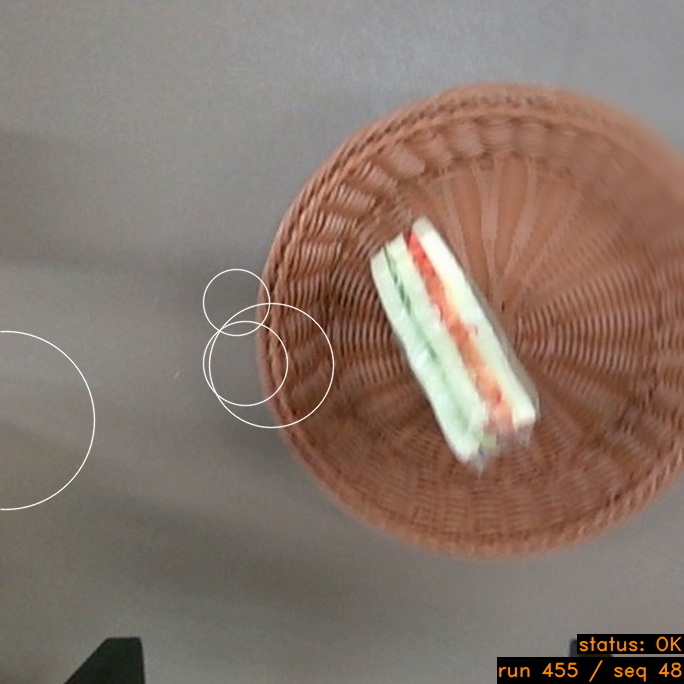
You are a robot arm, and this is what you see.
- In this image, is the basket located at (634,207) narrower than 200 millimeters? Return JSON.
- {"value": false}
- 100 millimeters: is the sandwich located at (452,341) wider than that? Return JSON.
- {"value": false}
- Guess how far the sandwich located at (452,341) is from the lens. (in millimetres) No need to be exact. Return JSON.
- {"value_mm": 402}
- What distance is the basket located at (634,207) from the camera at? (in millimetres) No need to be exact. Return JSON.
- {"value_mm": 441}
